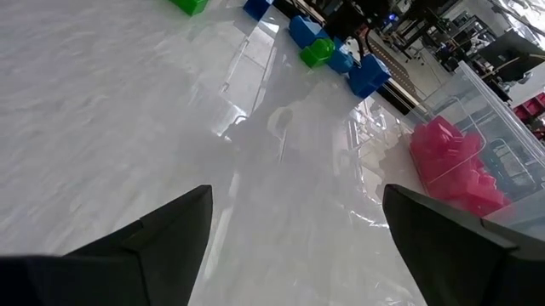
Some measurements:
Tell me the end-effector-frame translation to the blue block @ 370,76.

16.2 cm to the right, 1.5 cm up and 40.1 cm forward

What's the spacing between the jaw tips and the green block @ 317,53?

39.0 cm

